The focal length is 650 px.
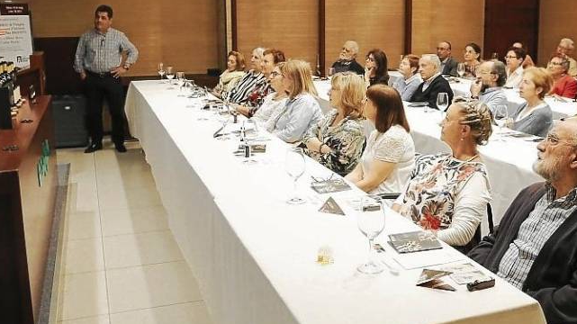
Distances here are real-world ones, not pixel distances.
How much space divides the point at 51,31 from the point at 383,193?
6235mm

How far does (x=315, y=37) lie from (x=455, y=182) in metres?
6.90

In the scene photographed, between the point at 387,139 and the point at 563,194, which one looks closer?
the point at 563,194

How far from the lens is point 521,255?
89.1 inches

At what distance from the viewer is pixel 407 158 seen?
3338mm

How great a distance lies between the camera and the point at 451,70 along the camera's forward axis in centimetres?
870

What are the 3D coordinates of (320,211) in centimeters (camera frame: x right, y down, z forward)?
(12, 19, 252)

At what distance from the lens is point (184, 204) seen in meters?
3.71

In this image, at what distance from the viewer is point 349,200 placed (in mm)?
2666

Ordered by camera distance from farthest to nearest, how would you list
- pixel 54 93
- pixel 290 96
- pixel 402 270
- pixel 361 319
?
pixel 54 93 > pixel 290 96 > pixel 402 270 > pixel 361 319

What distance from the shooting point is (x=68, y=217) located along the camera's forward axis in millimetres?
5079

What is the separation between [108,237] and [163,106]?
1.46 m

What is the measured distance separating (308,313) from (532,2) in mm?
9780

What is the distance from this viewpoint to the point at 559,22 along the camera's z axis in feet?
32.8

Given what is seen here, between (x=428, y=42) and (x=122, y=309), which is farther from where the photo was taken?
(x=428, y=42)

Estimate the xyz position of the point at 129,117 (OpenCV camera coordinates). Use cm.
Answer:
(-182, -51, 748)

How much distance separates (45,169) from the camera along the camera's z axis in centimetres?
441

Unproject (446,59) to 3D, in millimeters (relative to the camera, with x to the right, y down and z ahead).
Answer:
(2133, -1375, 8790)

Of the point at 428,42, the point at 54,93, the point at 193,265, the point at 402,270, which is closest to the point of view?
the point at 402,270

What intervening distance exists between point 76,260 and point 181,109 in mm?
1756

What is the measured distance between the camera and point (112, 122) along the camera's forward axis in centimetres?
772

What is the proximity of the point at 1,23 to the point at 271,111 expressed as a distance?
12.0ft

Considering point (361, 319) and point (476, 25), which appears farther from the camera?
point (476, 25)
